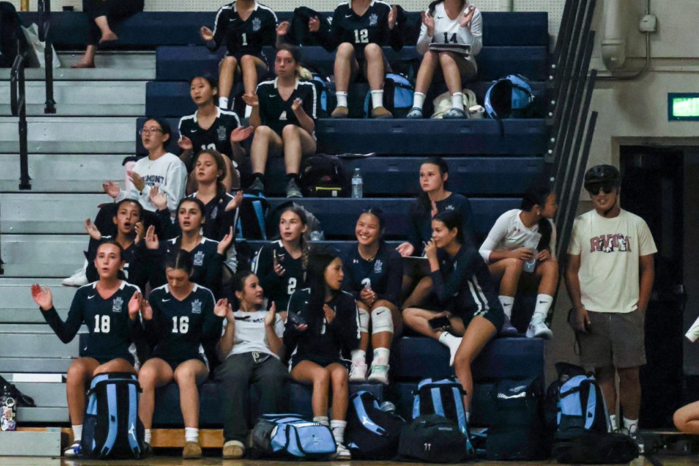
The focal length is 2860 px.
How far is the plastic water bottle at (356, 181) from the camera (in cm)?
2062.5
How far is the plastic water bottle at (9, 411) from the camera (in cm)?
1704.7
